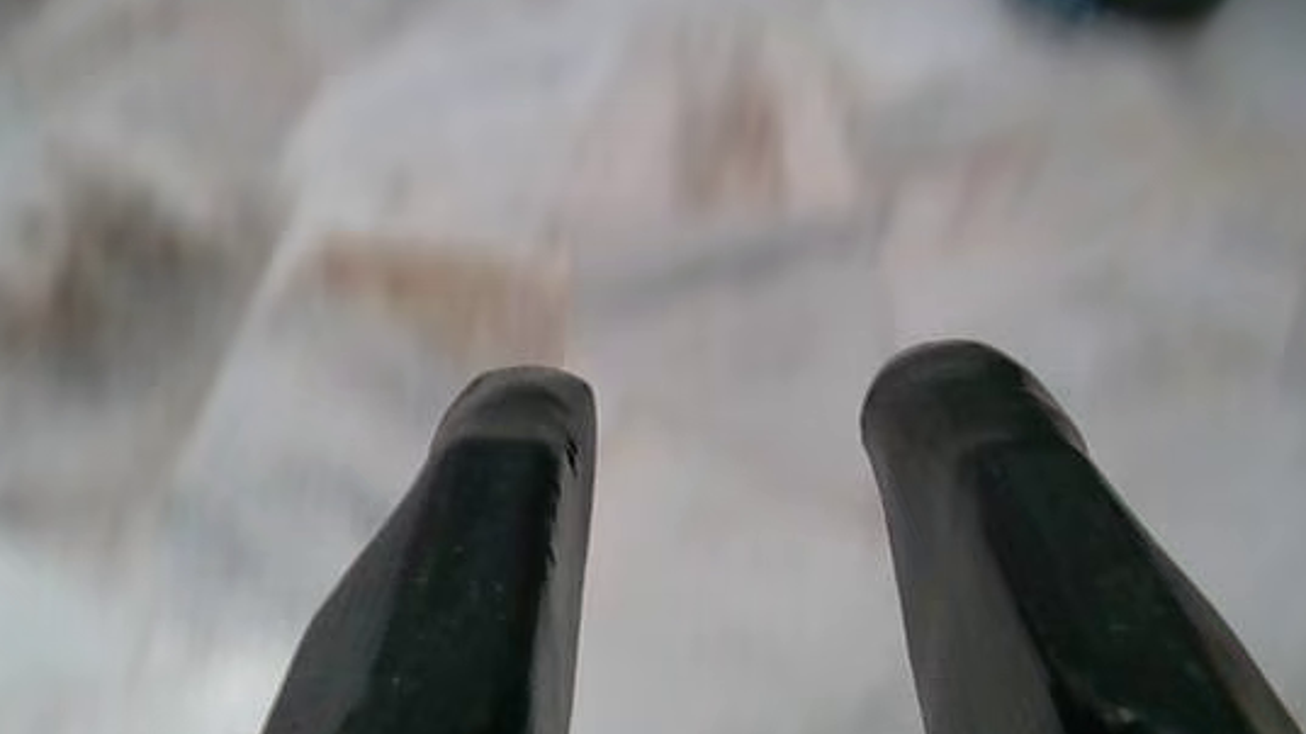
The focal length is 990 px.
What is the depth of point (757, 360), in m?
0.91
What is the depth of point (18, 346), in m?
0.91
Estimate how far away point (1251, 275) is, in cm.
97.3
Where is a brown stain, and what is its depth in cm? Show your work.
Pixel: (480, 309)
Opposite edges: (314, 273), (566, 329)
Apparent span = sqrt((566 - 314)**2 + (329 - 273)**2) = 258 px
Physical span ~ 25.5 cm
Depth = focal length * physical span / apparent span = 990 * 25.5 / 258 = 97.8 cm
